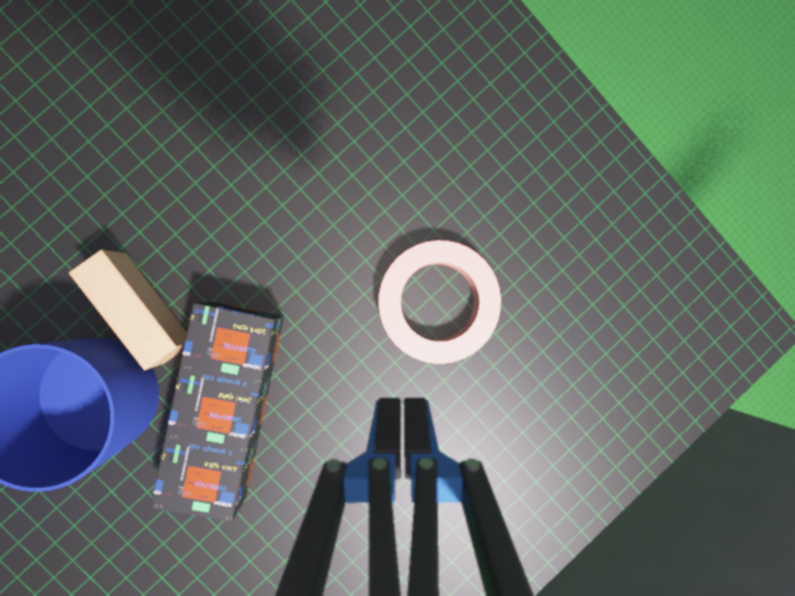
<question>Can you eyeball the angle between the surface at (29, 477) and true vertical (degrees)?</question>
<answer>around 0°</answer>
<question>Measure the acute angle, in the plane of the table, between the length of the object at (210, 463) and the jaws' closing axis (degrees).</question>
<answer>around 78°</answer>
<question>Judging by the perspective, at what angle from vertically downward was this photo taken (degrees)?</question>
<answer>around 4°</answer>
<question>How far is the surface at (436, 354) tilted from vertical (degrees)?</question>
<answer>around 90°</answer>
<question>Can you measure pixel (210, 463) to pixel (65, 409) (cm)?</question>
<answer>around 15.6 cm</answer>
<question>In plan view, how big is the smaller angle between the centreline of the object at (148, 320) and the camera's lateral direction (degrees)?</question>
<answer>around 54°</answer>
